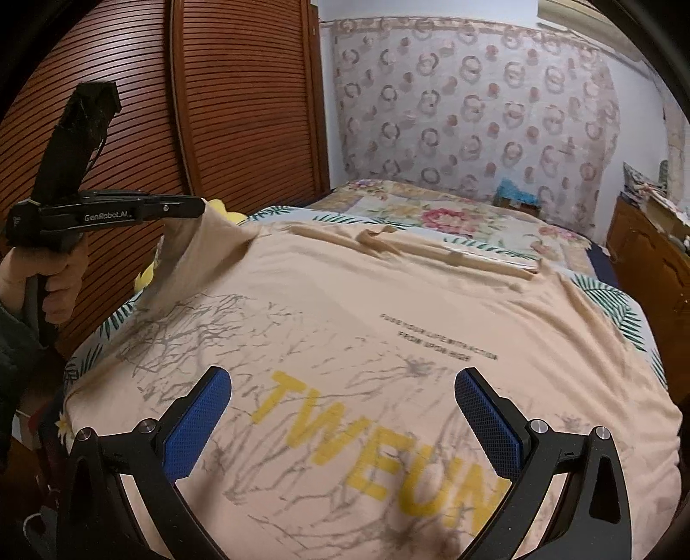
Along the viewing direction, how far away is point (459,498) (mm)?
It's about 120 mm away.
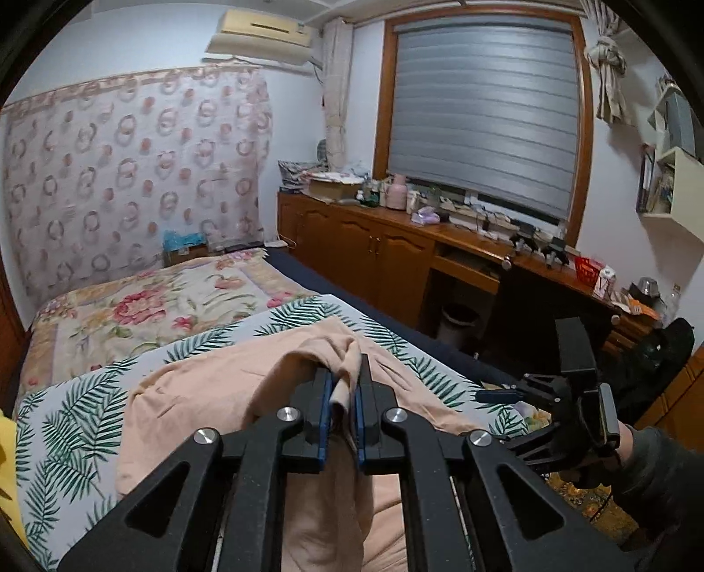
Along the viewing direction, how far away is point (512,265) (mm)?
It's about 708 mm away.
